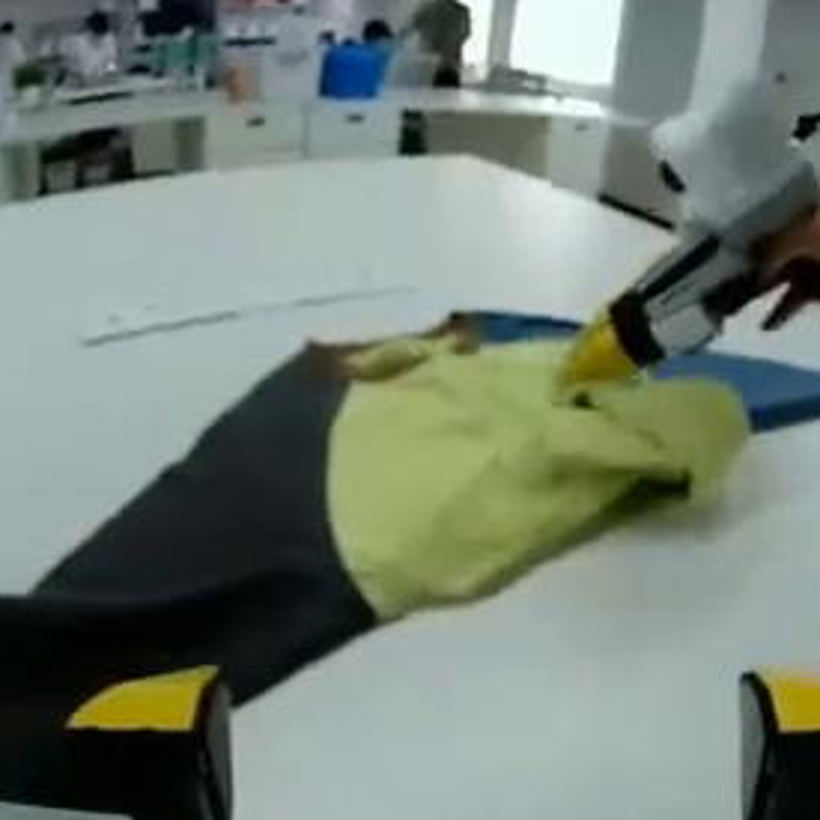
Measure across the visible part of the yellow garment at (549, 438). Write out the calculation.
Real size ≈ 21.6 cm
Edges: (329, 494), (732, 393)
Size in the image = √((732 - 329)² + (494 - 393)²) = 415 px
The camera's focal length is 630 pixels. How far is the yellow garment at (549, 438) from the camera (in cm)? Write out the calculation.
Distance from the camera = focal length · real size / size in the image = 630 · 21.6 / 415 = 32.8 cm
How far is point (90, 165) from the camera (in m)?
3.681
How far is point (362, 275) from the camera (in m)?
0.567
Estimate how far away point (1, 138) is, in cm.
159.2
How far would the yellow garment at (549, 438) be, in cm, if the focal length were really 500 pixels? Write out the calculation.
Distance from the camera = focal length · real size / size in the image = 500 · 21.6 / 415 = 26.0 cm
